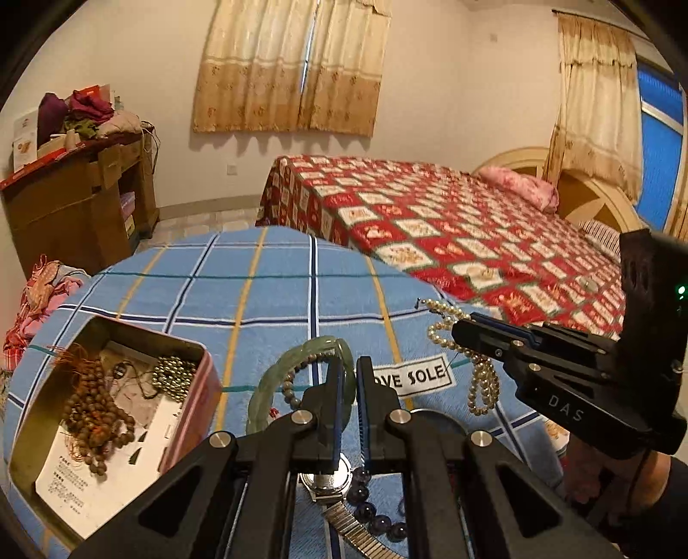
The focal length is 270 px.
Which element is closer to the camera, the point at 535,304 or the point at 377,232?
the point at 535,304

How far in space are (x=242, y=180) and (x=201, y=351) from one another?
2.120m

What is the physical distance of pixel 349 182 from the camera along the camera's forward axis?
0.797 metres

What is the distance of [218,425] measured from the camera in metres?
0.170

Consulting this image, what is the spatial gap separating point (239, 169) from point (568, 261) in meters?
2.182

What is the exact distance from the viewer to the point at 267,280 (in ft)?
1.024

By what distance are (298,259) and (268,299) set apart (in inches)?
3.54

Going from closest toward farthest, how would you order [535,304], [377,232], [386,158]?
[535,304] < [377,232] < [386,158]

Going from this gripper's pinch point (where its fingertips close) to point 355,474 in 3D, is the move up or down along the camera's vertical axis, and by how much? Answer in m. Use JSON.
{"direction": "down", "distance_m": 0.087}

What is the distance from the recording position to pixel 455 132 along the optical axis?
7.095 feet

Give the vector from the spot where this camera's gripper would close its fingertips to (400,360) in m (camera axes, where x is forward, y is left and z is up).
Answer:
(0.114, -0.052, -0.026)

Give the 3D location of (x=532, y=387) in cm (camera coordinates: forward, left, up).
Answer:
(10.1, -9.1, -4.5)

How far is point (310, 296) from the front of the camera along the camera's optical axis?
29.9 centimetres

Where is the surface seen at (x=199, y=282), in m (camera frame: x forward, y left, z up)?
(0.290, 0.181, 0.017)

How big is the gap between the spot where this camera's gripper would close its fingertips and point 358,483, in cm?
9.3

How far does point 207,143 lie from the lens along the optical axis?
5.126 ft

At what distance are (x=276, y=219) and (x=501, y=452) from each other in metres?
1.366

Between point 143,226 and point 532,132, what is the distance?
3.110 m

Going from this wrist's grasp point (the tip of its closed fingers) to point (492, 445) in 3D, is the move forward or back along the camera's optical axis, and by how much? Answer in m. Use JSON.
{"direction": "back", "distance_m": 0.071}

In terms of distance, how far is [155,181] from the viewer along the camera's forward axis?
1.530m

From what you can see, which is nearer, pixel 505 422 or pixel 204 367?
pixel 204 367

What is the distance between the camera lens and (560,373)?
0.095 m

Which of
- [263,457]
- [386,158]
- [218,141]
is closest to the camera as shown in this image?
[263,457]

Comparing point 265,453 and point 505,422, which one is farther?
point 505,422

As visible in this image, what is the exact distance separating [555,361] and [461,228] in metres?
0.561

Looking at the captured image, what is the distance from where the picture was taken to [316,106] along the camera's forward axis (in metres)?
1.632

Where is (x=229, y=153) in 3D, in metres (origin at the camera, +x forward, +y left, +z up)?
(1.700, 0.912, 1.116)
